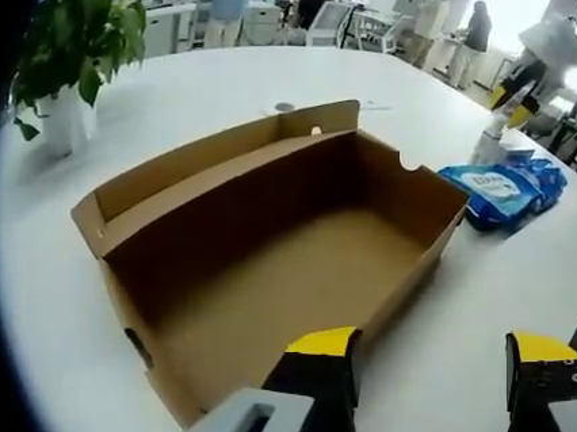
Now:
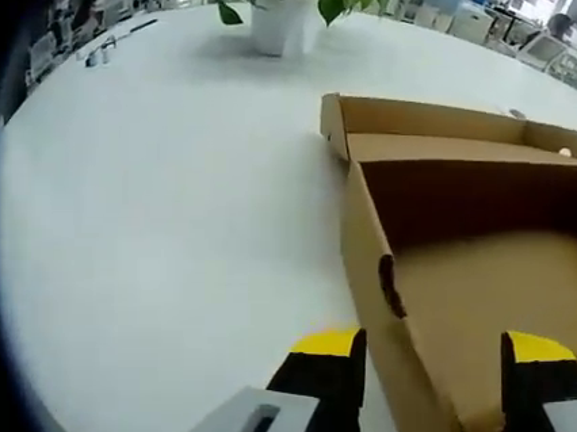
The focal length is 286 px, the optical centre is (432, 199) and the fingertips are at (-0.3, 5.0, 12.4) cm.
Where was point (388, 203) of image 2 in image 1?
[145, 271]
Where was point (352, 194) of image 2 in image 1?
[109, 284]
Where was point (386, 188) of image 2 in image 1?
[142, 258]
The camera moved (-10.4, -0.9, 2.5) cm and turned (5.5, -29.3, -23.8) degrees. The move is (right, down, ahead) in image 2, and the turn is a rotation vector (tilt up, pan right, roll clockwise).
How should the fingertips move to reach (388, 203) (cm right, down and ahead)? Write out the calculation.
Match in image 1: (145, 271)
Lens distortion: too large to triangulate
Estimated depth: about 17.9 cm
Right of the camera = (x - centre x) * depth / focal length = (388 - 432) * 17.9 / 286 = -2.8 cm
Down from the camera = (y - centre y) * depth / focal length = (203 - 199) * 17.9 / 286 = 0.3 cm
Offset = (right, down, depth) - fingertips = (-2.8, 0.3, 17.9) - (-0.3, 5.0, 12.4) = (-2.5, -4.7, 5.5) cm
Between the fingers? no
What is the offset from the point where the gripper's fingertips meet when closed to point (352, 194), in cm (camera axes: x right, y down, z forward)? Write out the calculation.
Match in image 1: (109, 284)
Lens distortion: too large to triangulate
Estimated depth: about 14.6 cm
Right of the camera = (x - centre x) * depth / focal length = (352 - 432) * 14.6 / 286 = -4.1 cm
Down from the camera = (y - centre y) * depth / focal length = (194 - 199) * 14.6 / 286 = -0.3 cm
Offset = (right, down, depth) - fingertips = (-4.1, -0.3, 14.6) - (-0.3, 5.0, 12.4) = (-3.8, -5.3, 2.2) cm
Between the fingers? no
